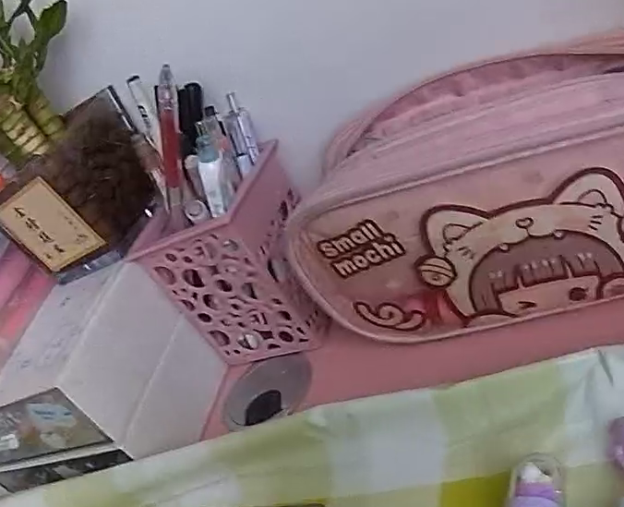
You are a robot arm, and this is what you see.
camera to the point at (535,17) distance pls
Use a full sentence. The z-distance from the camera to the point at (535,17) is 30.5 centimeters.
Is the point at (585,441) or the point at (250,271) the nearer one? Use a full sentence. In the comparison between the point at (585,441) and the point at (250,271), the closer to the camera is the point at (585,441).
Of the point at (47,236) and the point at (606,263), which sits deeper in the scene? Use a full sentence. Comparing the point at (606,263) and the point at (47,236), the more distant object is the point at (47,236).
